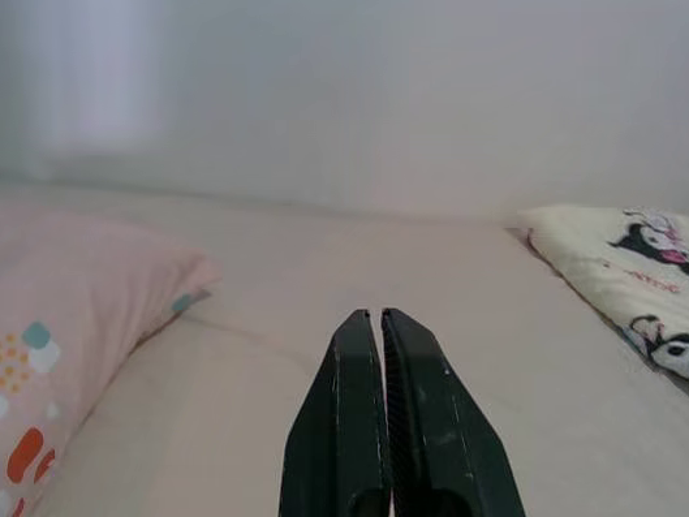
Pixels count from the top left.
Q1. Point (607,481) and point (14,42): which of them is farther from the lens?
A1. point (14,42)

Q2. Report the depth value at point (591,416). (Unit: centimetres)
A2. 69.9 cm

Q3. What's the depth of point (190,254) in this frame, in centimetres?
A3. 72.2 cm

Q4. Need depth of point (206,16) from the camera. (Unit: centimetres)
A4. 90.3 cm

